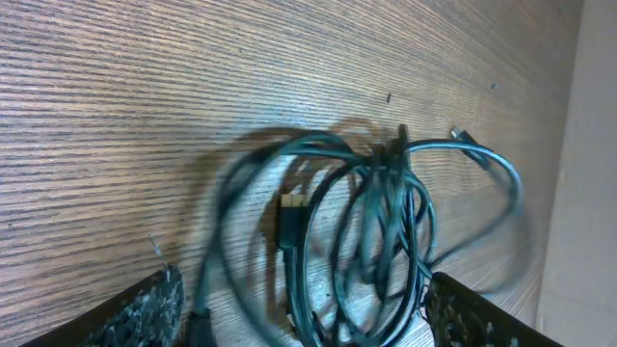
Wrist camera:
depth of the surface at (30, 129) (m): 0.092
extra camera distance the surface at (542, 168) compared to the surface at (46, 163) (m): 0.437
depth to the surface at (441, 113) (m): 0.261
